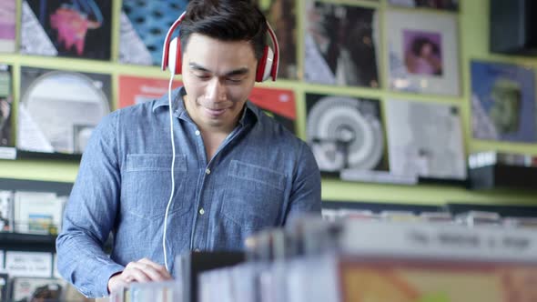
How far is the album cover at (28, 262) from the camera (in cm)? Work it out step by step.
Opposite edges: (5, 263), (52, 265)
Actual span: about 17.2 cm
Span in pixels = sqrt((52 - 5)^2 + (265 - 263)^2) = 47 px
Focal length: about 810 px
Depth = focal length * actual span / span in pixels = 810 * 17.2 / 47 = 296.4 cm
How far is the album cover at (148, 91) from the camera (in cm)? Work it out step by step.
Opposite edges: (118, 84), (181, 84)
Actual span: about 24.9 cm
Span in pixels = 181 - 118 = 63 px
Depth = focal length * actual span / span in pixels = 810 * 24.9 / 63 = 320.1 cm
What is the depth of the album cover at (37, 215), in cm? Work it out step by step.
Opposite edges: (14, 212), (62, 212)
Actual span: about 17.9 cm
Span in pixels = 62 - 14 = 48 px
Depth = focal length * actual span / span in pixels = 810 * 17.9 / 48 = 302.1 cm
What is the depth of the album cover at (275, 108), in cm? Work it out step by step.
Opposite edges: (249, 97), (296, 132)
Actual span: about 24.4 cm
Span in pixels = sqrt((296 - 249)^2 + (132 - 97)^2) = 59 px
Depth = focal length * actual span / span in pixels = 810 * 24.4 / 59 = 335.0 cm
